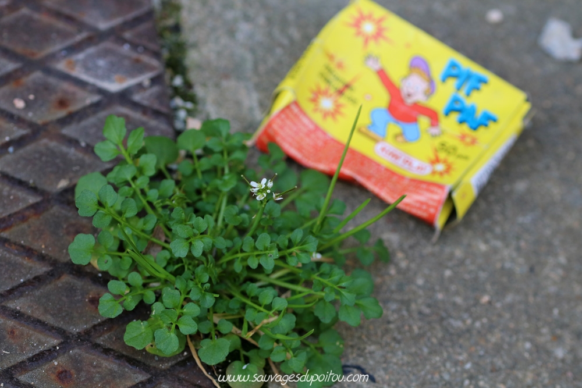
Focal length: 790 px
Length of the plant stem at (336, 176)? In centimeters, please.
3.6 cm
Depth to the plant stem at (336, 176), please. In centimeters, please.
20.9 cm
